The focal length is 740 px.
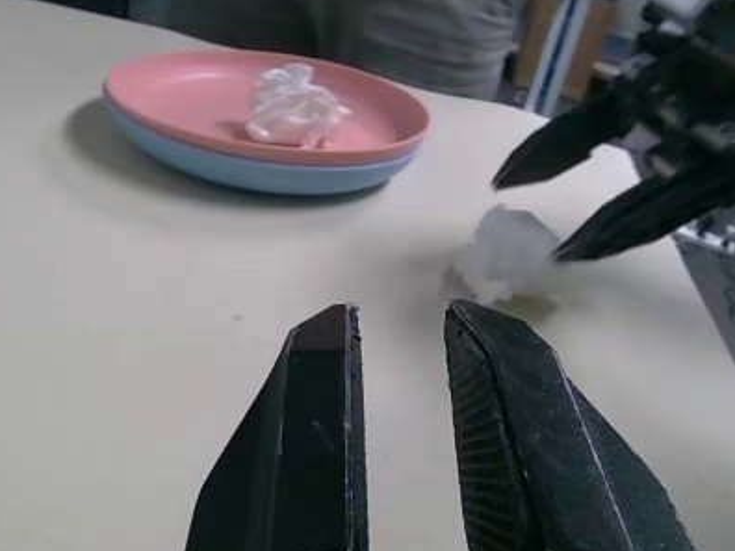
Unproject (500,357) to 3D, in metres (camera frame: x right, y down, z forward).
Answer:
(0.014, 0.009, 0.079)

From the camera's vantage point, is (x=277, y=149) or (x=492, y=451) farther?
(x=277, y=149)

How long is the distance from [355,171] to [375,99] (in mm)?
128

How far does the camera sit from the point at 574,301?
34.6cm

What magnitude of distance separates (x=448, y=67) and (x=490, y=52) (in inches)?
2.00

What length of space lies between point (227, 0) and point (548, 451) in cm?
83.6

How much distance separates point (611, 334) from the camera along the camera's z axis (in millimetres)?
326

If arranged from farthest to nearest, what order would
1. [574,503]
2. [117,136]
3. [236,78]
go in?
[236,78] > [117,136] > [574,503]

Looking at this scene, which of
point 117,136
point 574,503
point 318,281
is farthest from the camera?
point 117,136

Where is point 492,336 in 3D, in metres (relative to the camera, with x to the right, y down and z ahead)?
(0.014, 0.007, 0.084)

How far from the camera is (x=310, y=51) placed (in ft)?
2.723

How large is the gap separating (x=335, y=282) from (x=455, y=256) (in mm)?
71

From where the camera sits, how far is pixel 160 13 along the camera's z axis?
33.46 inches

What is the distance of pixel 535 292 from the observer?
34.6 cm

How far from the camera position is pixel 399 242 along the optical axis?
0.361m

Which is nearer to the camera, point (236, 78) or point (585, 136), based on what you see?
point (585, 136)

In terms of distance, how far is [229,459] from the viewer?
71mm

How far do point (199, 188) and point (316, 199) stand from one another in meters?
0.061

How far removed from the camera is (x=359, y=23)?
30.92 inches

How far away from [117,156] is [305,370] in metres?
0.344

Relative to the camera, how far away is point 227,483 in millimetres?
67

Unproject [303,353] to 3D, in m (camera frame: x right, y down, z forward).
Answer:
(-0.007, 0.009, 0.081)

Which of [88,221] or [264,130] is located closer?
[88,221]
